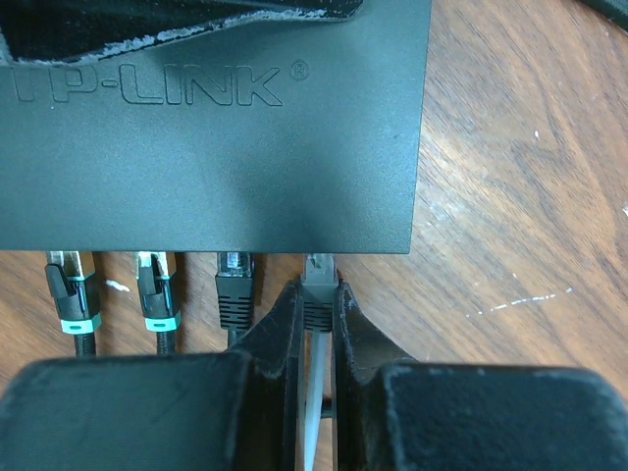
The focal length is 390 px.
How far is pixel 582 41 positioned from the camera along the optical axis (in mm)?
130

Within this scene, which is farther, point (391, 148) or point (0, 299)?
point (0, 299)

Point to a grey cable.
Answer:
(312, 383)

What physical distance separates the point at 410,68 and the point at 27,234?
0.409 feet

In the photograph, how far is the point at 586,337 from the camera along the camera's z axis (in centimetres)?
16.4

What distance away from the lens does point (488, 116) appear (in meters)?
0.136

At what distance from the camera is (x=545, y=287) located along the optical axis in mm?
157

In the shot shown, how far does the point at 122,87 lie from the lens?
108mm

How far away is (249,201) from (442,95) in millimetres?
76

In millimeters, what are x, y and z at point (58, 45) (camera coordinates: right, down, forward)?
(-46, -34, 66)

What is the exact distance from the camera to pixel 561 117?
0.449 feet

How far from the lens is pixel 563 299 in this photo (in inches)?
6.24

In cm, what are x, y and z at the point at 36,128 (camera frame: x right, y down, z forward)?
(-8.2, -3.3, 11.0)

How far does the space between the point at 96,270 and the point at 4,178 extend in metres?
0.047

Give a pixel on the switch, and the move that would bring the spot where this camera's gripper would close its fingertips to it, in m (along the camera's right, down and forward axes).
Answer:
(217,147), offset (-0.029, -0.045, -0.036)

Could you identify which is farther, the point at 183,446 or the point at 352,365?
the point at 352,365

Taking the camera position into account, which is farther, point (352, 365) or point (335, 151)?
point (335, 151)

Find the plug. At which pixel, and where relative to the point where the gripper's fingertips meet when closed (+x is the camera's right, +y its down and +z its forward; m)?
(318,280), offset (0.000, -0.005, -0.017)

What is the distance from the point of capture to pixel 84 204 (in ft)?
0.378

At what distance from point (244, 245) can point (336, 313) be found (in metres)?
0.035
